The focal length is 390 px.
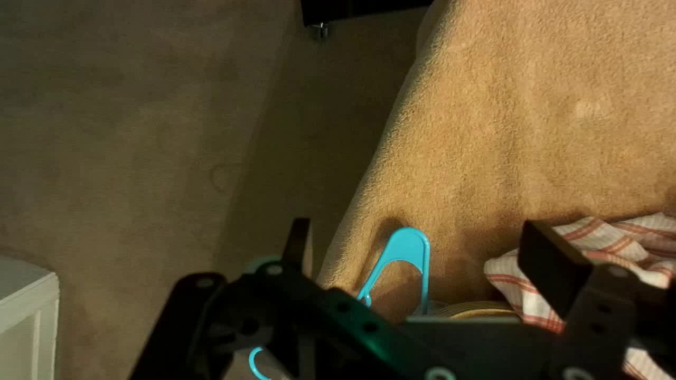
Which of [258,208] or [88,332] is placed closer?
[258,208]

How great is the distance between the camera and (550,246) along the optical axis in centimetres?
13.6

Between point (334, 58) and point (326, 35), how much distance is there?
0.068 m

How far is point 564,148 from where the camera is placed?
0.408 meters

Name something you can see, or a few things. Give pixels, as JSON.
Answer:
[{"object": "striped cloth", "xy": [528, 287]}]

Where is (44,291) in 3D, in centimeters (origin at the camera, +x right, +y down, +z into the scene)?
(-109.3, 36.7, 143.1)

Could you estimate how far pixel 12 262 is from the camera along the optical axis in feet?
4.810

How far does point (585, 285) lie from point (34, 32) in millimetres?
1659

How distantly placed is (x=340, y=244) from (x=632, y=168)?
0.328 m

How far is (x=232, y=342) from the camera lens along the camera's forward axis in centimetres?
11.3

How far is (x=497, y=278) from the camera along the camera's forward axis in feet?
1.306

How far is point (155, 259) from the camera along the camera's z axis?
4.634ft

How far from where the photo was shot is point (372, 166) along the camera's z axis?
0.454 meters

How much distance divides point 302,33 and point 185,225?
759 mm

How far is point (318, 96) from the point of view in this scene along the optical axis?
119.4 cm

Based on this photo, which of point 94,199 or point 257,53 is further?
point 94,199

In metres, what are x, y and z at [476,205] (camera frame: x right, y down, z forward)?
(0.152, 0.015, 0.434)

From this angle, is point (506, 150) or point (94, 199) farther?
point (94, 199)
